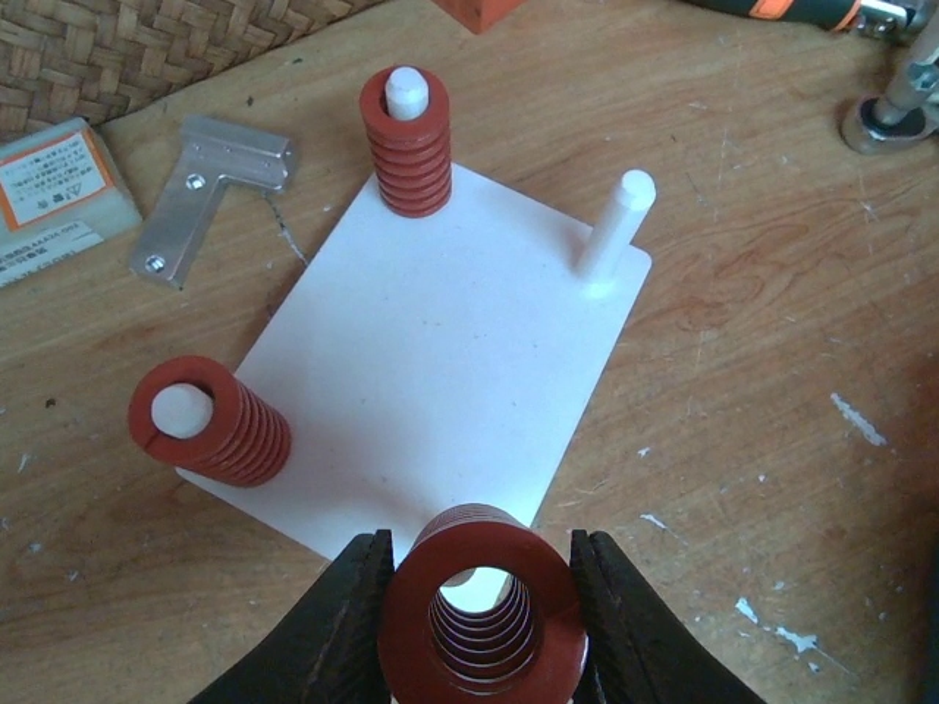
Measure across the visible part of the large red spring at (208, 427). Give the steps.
Physical size: about 2.9 cm
Opposite edges: (194, 471), (228, 372)
Size in the image = sqrt((228 - 194)^2 + (471 - 372)^2) = 105 px
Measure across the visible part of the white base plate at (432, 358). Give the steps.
Physical size: about 15.7 cm
Opposite edges: (328, 556), (502, 187)
Size in the image = sqrt((502 - 328)^2 + (556 - 187)^2) = 408 px
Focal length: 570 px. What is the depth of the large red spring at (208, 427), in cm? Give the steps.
Depth = focal length * physical size / size in the image = 570 * 2.9 / 105 = 15.7 cm
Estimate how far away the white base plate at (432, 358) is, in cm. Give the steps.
Depth = focal length * physical size / size in the image = 570 * 15.7 / 408 = 21.9 cm
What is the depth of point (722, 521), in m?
0.215
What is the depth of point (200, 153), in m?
0.241
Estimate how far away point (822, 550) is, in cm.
21.3
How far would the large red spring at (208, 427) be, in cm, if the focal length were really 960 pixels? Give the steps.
Depth = focal length * physical size / size in the image = 960 * 2.9 / 105 = 26.5 cm
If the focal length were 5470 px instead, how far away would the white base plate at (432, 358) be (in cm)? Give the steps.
Depth = focal length * physical size / size in the image = 5470 * 15.7 / 408 = 210.5 cm
